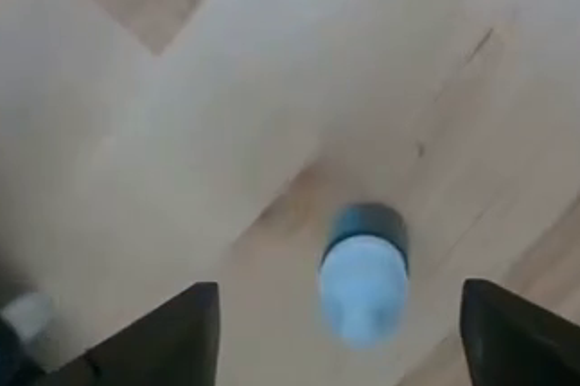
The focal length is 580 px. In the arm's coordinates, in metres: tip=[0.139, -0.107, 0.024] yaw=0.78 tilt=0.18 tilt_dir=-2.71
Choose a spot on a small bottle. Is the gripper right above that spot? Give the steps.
Small bottle: at (363, 275)
Going straight down, the gripper lands at: (354, 270)
Gap right in the picture ≈ 0.002 m
Gap up in the picture ≈ -0.001 m
Picture right, in the arm's axes = (cos(yaw), sin(yaw)) = (cos(0.78), sin(0.78)) = (0.711, 0.703)
Picture up, in the arm's axes = (-sin(yaw), cos(yaw)) = (-0.703, 0.711)
Move = gap right × picture right + gap up × picture up = 0.002 × (0.711, 0.703) + (-0.001) × (-0.703, 0.711) = (0.002, 0.001) m
Goal = tip + move = (0.139, -0.107) + (0.002, 0.001) = (0.141, -0.106) m
Distance to move = √(0.002² + 0.001²) = 0.002 m
Lined up (within 0.02 m)? 0.002 < 0.02, so yes
